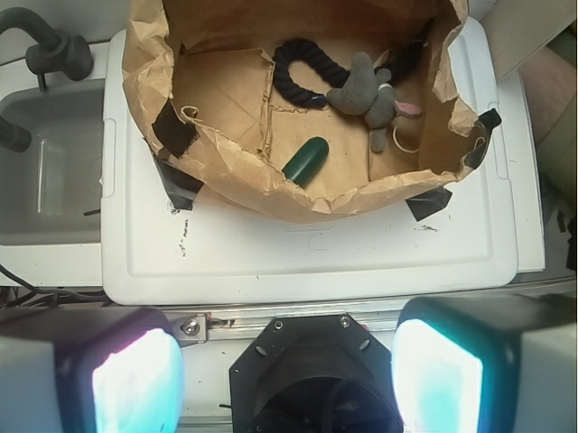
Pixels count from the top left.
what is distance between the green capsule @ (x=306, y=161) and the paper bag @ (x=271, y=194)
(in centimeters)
Approximately 12.3 cm.

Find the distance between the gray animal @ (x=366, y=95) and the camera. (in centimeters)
Approximately 25.8 cm.

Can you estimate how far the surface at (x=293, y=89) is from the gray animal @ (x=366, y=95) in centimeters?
Approximately 7.1 cm.

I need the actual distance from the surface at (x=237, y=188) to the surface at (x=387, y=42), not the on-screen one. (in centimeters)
Approximately 23.7 cm.

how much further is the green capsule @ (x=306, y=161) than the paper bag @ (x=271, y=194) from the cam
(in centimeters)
Approximately 11.2 cm.

